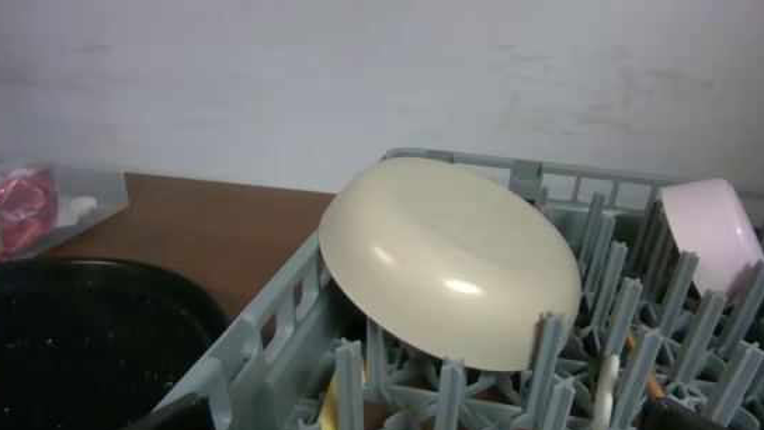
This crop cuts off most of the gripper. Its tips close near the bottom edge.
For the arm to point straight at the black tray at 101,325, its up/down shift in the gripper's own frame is 0.138 metres down.
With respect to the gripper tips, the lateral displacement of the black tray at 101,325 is 0.269 metres to the left.
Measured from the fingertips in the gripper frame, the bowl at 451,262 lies 0.014 metres to the right, 0.049 metres down and 0.177 metres forward.
